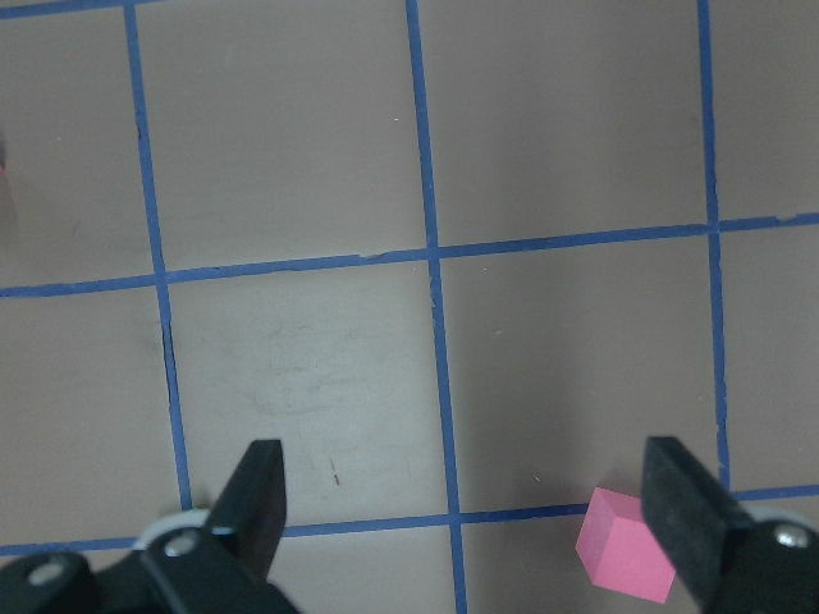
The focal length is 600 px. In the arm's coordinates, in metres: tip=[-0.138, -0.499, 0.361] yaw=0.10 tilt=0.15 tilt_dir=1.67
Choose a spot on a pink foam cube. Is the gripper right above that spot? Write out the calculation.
Pink foam cube: at (623, 559)
Where the gripper would land: (443, 325)
Offset right in the picture ≈ 0.140 m
Offset up in the picture ≈ -0.183 m
Picture right, in the arm's axes = (cos(yaw), sin(yaw)) = (cos(0.10), sin(0.10)) = (0.995, 0.100)
Picture up, in the arm's axes = (-sin(yaw), cos(yaw)) = (-0.100, 0.995)
Move = offset right × picture right + offset up × picture up = 0.140 × (0.995, 0.100) + (-0.183) × (-0.100, 0.995) = (0.158, -0.168) m
New position = tip + move = (-0.138, -0.499) + (0.158, -0.168) = (0.020, -0.667) m
Length of the move = √(0.158² + (-0.168)²) = 0.231 m
Lined up (within 0.02 m)? 0.231 ≥ 0.02, so no
